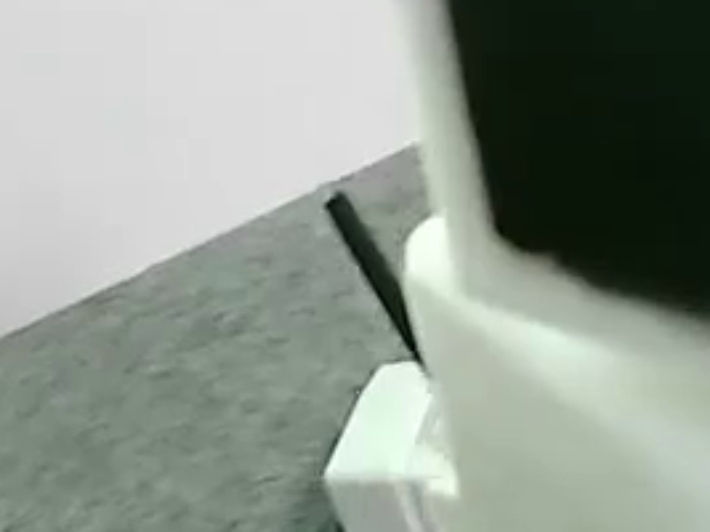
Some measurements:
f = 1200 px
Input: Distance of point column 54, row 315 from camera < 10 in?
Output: No
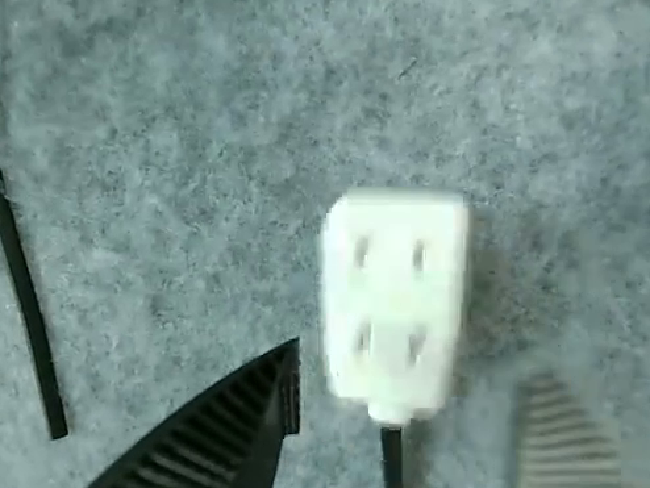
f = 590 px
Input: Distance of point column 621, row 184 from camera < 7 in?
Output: Yes
